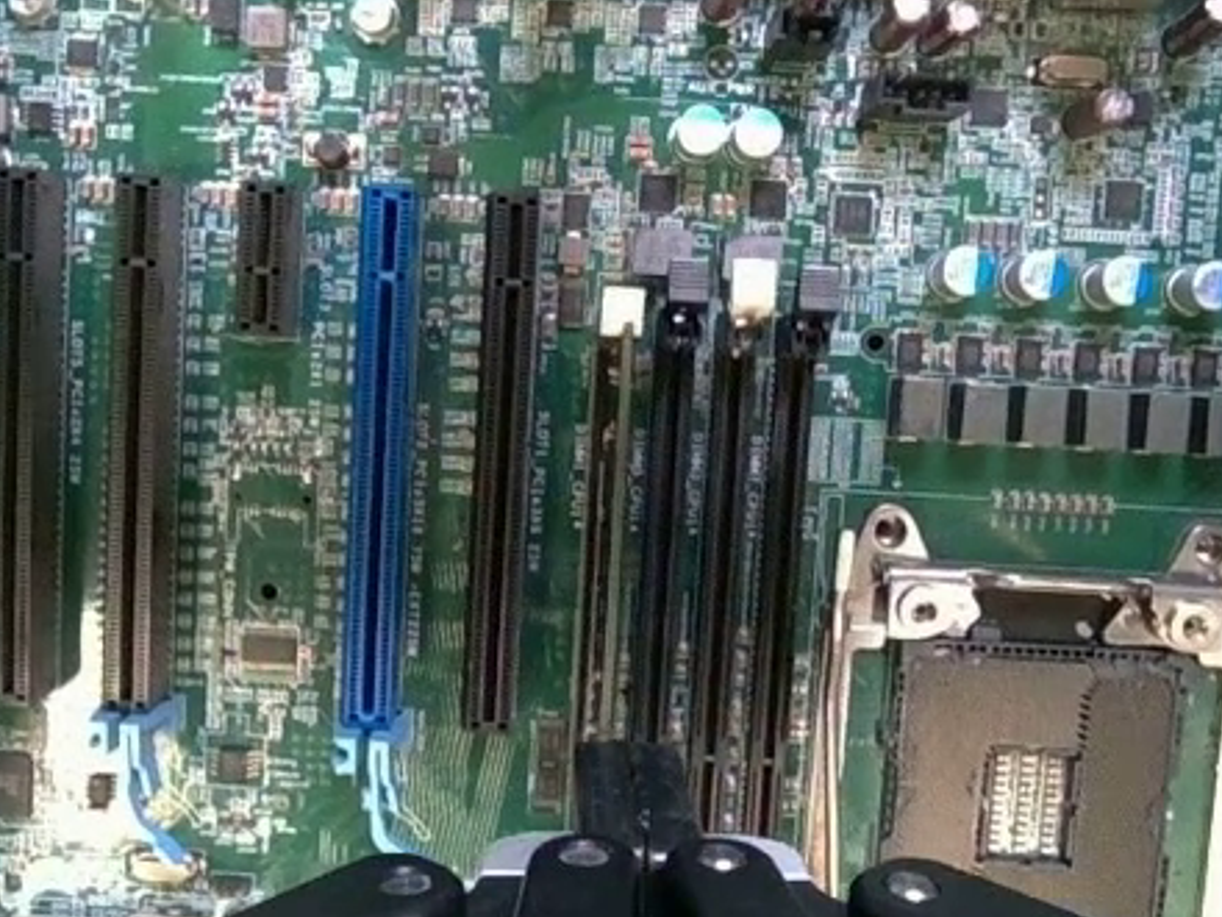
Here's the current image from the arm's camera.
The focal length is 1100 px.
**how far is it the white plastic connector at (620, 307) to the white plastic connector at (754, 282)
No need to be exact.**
21 millimetres.

